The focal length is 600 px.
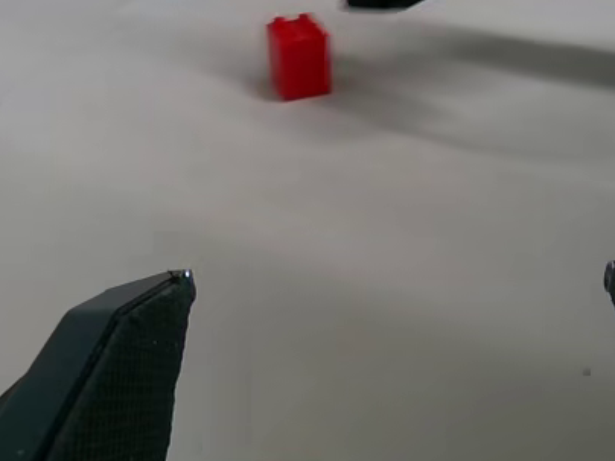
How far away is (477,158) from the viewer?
31.7 centimetres

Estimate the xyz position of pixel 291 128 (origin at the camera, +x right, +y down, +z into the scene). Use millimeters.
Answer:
(-9, -59, 354)

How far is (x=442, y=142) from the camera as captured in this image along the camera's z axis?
331 millimetres

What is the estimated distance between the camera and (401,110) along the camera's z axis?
36.1cm

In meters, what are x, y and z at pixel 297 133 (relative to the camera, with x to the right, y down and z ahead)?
(-0.005, -0.056, 0.349)

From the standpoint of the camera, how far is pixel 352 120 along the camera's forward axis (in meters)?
0.35

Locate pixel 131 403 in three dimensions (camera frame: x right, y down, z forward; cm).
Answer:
(-2.2, 2.2, 7.5)

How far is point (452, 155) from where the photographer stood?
0.32m

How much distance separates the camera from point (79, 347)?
0.07 meters

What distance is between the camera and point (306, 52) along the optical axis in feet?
1.17

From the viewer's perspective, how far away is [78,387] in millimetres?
66

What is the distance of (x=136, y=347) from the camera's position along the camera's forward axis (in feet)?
0.26
